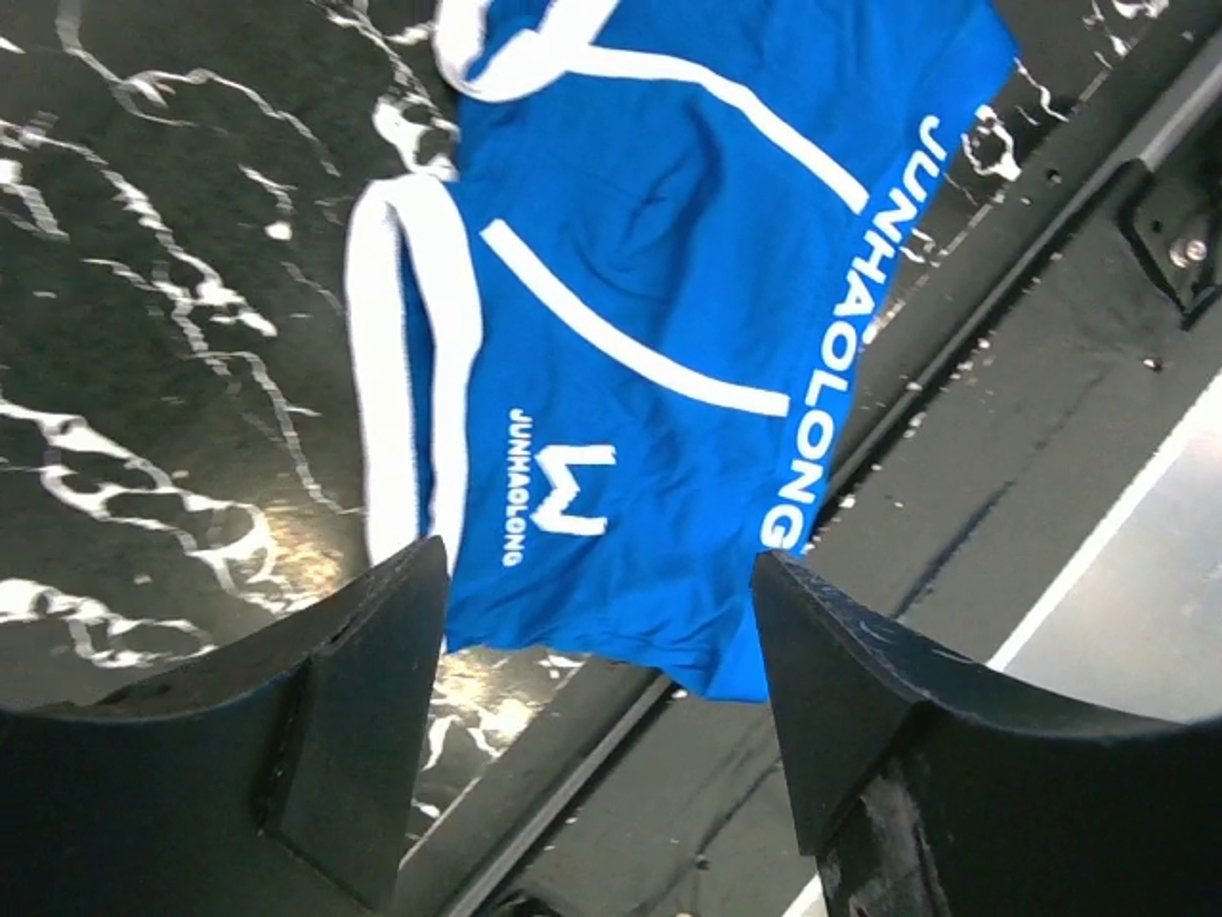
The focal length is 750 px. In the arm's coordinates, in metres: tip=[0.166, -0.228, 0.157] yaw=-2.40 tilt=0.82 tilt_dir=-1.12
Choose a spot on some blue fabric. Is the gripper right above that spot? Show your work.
Blue fabric: pixel (680, 224)
Where the gripper would land: (498, 481)
Error right in the picture ≈ 0.070 m
Error up in the picture ≈ 0.100 m
Picture right, in the arm's axes = (cos(yaw), sin(yaw)) = (cos(-2.40), sin(-2.40)) = (-0.737, -0.675)
Picture up, in the arm's axes = (-sin(yaw), cos(yaw)) = (0.675, -0.737)
Move = error right × picture right + error up × picture up = 0.070 × (-0.737, -0.675) + 0.100 × (0.675, -0.737) = (0.016, -0.121) m
New position = tip + move = (0.166, -0.228) + (0.016, -0.121) = (0.182, -0.349) m
Length of the move = √(0.016² + (-0.121)²) = 0.122 m
Lined up (within 0.02 m)? 0.122 ≥ 0.02, so no
